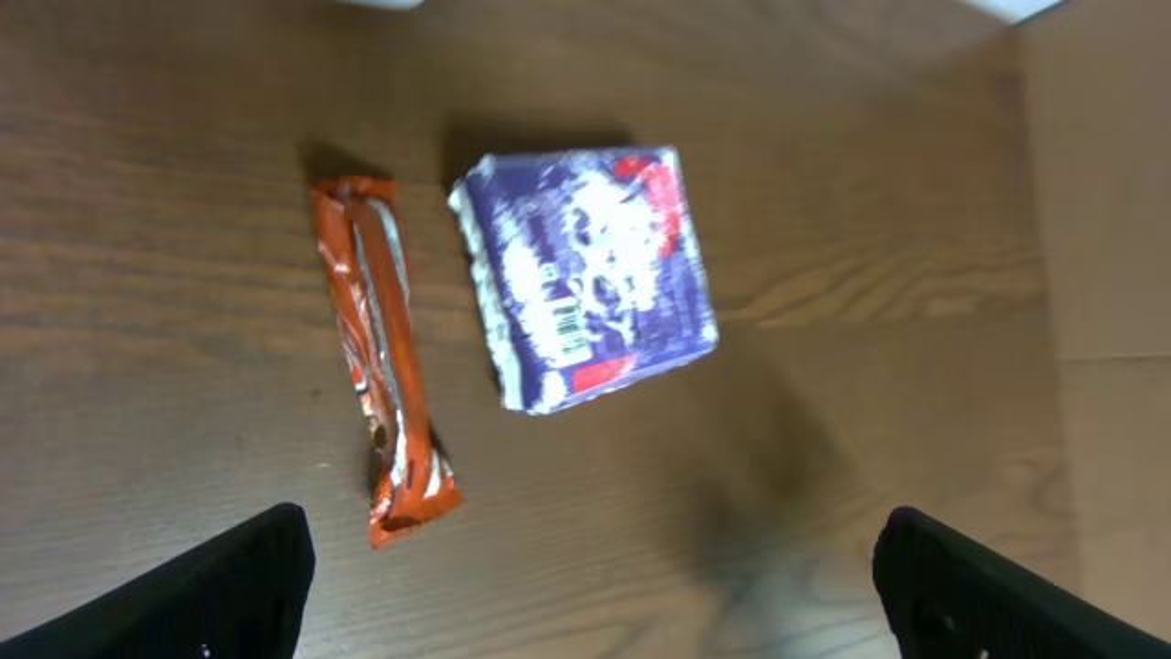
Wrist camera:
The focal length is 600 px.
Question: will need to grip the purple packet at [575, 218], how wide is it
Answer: 12.6 cm

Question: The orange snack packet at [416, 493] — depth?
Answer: 27.2 cm

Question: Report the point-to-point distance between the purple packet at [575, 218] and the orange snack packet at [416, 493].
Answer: 15.2 cm

